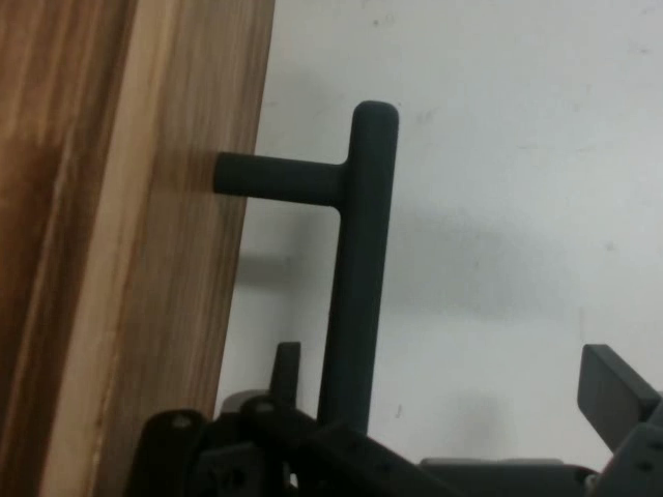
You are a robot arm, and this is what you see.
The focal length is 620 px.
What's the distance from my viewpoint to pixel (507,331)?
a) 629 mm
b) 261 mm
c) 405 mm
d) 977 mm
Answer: b) 261 mm
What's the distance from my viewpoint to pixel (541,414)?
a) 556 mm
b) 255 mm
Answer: b) 255 mm
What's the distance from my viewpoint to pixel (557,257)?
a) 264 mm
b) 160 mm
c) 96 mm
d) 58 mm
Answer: a) 264 mm
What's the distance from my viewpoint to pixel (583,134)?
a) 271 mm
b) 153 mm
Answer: a) 271 mm
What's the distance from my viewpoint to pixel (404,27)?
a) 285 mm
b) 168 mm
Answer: a) 285 mm
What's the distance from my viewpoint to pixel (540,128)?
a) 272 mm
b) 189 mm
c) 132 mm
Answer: a) 272 mm
